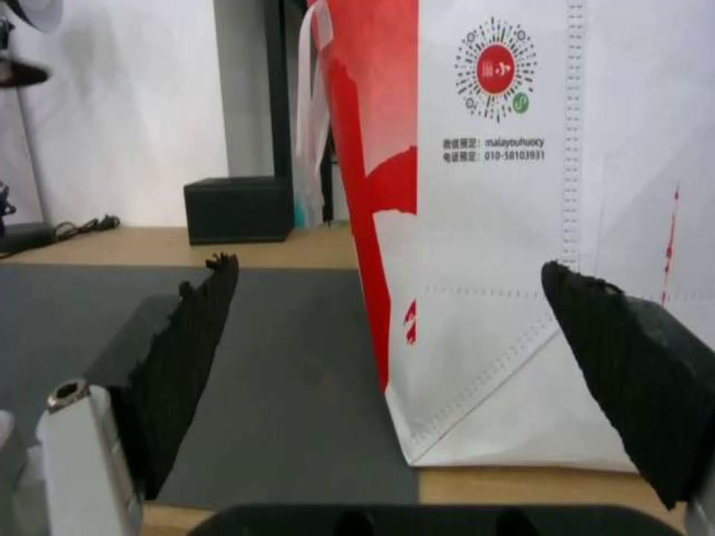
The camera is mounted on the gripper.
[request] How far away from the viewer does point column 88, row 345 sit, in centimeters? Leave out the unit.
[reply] 41.3
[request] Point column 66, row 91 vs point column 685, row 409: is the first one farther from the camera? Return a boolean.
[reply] True
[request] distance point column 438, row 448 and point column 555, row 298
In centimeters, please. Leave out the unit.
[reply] 15.6
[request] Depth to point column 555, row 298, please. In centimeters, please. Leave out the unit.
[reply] 11.7
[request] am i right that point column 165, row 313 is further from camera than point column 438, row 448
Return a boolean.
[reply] False
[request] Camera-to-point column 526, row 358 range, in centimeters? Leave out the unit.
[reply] 22.7
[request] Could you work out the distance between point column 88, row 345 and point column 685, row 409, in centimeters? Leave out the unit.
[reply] 50.6
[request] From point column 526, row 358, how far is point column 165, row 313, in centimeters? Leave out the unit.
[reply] 20.8
